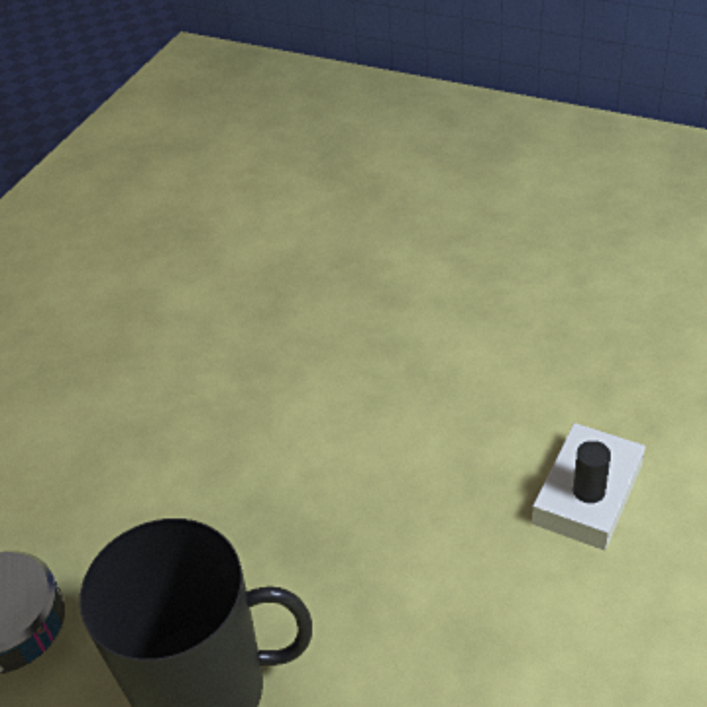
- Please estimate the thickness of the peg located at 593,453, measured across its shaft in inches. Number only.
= 0.9
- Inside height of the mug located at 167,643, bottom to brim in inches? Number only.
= 4.8
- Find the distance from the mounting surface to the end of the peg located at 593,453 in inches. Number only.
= 1.7
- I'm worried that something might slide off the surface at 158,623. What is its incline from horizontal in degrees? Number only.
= 87
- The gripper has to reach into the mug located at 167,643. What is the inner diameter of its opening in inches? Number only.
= 3.8
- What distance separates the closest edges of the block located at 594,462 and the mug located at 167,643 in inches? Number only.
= 7.8
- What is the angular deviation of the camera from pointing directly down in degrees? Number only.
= 44
